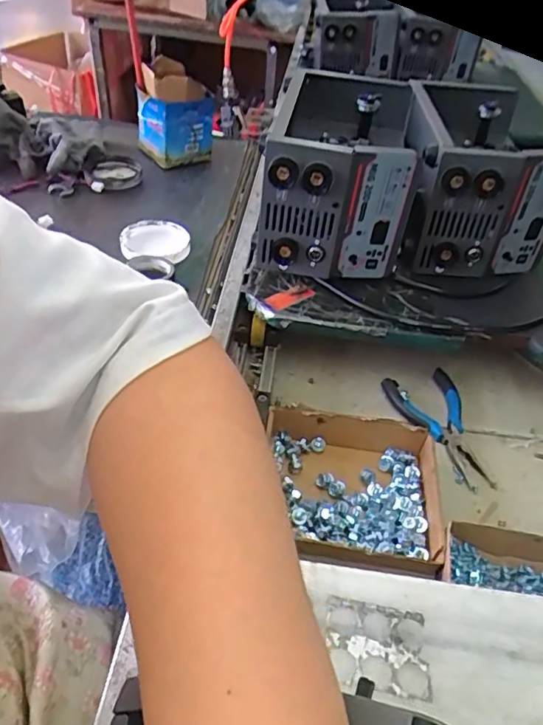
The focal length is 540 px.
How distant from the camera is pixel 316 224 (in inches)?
24.68

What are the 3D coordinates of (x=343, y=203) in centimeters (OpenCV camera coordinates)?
(8.0, -17.6, 60.1)

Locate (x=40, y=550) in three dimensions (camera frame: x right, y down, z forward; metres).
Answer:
(-0.253, 0.205, 0.593)

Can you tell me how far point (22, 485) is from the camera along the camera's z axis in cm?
26.9

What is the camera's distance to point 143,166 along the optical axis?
2.808 ft

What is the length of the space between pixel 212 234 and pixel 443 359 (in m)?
0.37

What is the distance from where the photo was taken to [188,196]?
2.776 ft

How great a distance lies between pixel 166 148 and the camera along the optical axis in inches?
33.63

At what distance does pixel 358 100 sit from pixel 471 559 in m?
0.57

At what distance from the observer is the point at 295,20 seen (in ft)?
4.92

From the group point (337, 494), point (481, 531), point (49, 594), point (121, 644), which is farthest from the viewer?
point (337, 494)

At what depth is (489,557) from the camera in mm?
504

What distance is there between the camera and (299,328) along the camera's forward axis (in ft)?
2.02

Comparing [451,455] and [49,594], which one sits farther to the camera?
[451,455]

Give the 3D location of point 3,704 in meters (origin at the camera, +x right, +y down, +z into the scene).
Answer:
(-0.173, 0.221, 0.350)

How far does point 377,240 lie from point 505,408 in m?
0.25

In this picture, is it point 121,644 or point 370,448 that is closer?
point 121,644

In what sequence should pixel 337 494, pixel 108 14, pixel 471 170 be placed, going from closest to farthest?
1. pixel 337 494
2. pixel 471 170
3. pixel 108 14

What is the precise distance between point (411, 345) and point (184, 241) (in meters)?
0.32

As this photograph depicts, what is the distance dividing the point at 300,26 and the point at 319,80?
871mm

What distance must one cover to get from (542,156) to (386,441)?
0.37 meters

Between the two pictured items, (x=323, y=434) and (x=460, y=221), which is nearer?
(x=323, y=434)

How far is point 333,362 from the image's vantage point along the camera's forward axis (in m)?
0.65
